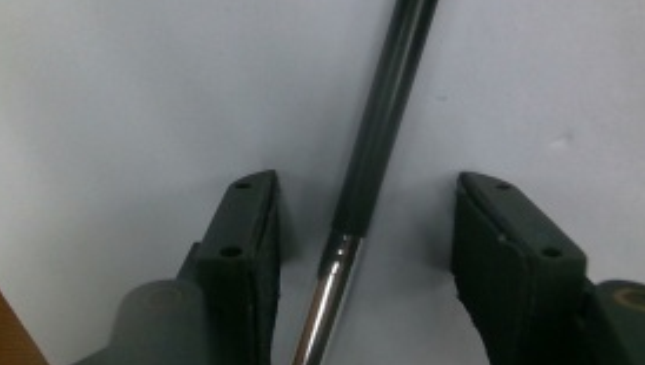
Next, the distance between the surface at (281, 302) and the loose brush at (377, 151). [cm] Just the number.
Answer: 4
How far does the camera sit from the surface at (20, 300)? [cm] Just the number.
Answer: 11
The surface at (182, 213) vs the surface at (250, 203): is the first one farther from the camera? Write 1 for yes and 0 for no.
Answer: 1
